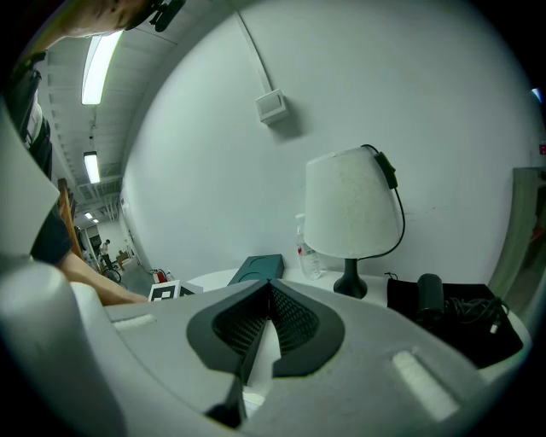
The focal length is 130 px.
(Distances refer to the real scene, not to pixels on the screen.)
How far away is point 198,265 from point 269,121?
0.980 m

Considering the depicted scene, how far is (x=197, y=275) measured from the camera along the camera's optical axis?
2.988ft

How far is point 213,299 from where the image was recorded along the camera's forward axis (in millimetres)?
71

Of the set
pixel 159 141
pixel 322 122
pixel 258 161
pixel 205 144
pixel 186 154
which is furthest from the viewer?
pixel 159 141

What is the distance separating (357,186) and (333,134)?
0.244 meters

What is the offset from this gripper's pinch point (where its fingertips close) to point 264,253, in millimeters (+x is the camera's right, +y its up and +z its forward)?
(-23, -112, 436)

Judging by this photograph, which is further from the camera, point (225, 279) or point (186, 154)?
point (186, 154)

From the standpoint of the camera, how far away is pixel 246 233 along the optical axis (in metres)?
0.553

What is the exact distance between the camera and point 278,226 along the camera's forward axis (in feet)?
1.566

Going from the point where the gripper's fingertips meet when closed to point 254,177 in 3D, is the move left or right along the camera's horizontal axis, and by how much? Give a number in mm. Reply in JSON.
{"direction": "left", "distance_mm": 53}

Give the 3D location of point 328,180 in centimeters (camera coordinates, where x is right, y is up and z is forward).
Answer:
(9.5, 5.9, 20.0)

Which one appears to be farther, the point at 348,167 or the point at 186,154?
the point at 186,154

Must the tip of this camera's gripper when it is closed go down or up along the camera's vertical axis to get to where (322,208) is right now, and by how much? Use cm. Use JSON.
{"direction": "up", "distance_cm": 6.6}

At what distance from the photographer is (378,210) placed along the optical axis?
0.168 m

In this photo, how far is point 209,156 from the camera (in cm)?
52.5

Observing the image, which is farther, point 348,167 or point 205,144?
point 205,144

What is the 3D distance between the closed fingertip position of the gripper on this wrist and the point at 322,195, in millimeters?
168

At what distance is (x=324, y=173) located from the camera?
0.202 metres

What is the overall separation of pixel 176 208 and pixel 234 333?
3.136ft

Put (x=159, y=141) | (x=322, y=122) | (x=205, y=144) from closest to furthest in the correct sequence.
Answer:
(x=322, y=122)
(x=205, y=144)
(x=159, y=141)

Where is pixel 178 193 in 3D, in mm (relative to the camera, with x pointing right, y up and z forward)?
(-583, 142, 709)

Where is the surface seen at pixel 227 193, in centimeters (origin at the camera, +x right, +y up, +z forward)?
(-18.8, 9.7, 53.6)

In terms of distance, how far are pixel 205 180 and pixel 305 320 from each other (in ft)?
2.152

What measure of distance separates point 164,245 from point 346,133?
1649 millimetres

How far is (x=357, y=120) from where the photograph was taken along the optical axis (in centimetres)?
27.7

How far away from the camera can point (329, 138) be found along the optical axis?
0.325 m

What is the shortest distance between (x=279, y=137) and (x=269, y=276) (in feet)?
1.483
